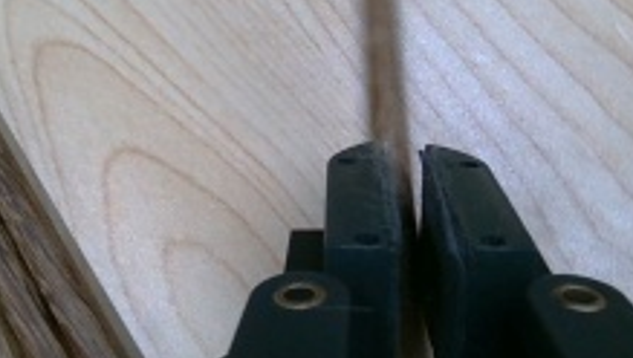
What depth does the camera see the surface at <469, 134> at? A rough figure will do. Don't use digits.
five inches
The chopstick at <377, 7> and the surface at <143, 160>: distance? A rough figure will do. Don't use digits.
two inches
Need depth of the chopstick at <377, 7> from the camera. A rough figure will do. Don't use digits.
five inches
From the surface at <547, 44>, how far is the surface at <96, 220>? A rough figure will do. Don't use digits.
four inches
